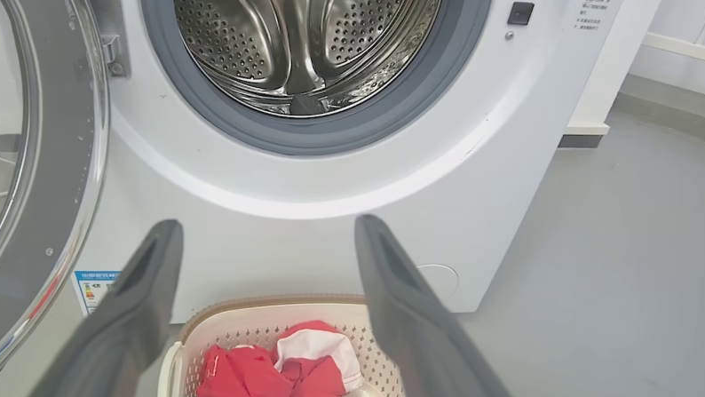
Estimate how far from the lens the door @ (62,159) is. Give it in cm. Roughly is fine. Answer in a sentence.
In camera coordinates, the door @ (62,159) has a depth of 30 cm.

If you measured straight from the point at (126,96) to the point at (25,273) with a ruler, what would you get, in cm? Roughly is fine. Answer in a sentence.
Going straight from the point at (126,96) to the point at (25,273) covers 21 cm.

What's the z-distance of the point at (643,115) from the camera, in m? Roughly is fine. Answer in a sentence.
The point at (643,115) is at a depth of 1.63 m.

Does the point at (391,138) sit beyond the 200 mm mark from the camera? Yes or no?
Yes

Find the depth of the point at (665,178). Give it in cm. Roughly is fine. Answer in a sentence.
The camera sees the point at (665,178) at a depth of 126 cm.

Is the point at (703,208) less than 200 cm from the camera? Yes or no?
Yes

